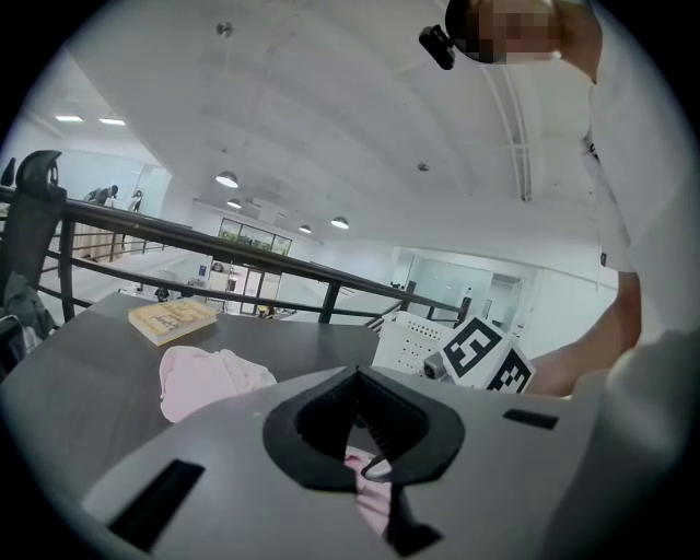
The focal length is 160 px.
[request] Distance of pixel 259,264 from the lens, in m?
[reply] Pixel 259,264 sits about 0.68 meters away.
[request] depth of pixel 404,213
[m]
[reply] About 4.12 meters from the camera.
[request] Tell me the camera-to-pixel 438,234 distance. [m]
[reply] It's 3.36 meters away.
